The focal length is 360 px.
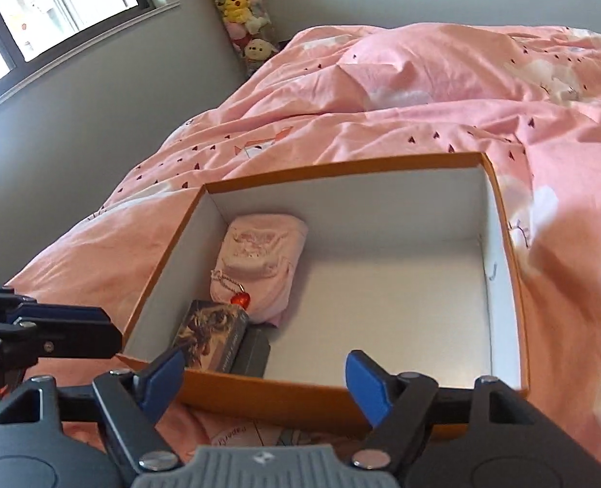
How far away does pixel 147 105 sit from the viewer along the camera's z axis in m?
1.534

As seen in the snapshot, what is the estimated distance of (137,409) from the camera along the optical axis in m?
0.069

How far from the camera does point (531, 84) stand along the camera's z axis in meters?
0.499

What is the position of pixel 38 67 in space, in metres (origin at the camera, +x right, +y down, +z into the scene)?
(-1.049, -0.764, 1.073)

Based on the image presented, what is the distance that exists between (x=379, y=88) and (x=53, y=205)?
4.161ft

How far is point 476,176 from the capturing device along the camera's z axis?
1.000 ft

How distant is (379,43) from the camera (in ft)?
2.107

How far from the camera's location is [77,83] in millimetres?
1207

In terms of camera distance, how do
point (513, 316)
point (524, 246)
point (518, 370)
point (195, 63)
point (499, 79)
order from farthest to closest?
point (195, 63), point (499, 79), point (524, 246), point (513, 316), point (518, 370)

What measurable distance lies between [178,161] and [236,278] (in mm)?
338

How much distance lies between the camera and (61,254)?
1.160 ft

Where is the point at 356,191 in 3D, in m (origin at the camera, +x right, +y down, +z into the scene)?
(0.056, -0.052, 0.353)

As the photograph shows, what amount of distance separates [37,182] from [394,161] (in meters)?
1.369

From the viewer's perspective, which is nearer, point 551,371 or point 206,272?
point 551,371

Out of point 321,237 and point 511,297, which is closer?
point 511,297

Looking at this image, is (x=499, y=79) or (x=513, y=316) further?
(x=499, y=79)

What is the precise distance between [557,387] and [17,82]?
170.4 cm

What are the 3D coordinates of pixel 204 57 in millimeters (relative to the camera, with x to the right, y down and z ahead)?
(-507, -1053, 1788)

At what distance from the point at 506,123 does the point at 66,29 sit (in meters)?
1.816

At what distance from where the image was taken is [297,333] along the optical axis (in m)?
0.356

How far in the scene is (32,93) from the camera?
1038mm

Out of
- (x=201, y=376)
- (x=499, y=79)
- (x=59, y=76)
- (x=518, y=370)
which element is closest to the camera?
(x=518, y=370)

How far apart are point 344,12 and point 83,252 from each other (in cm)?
197.2
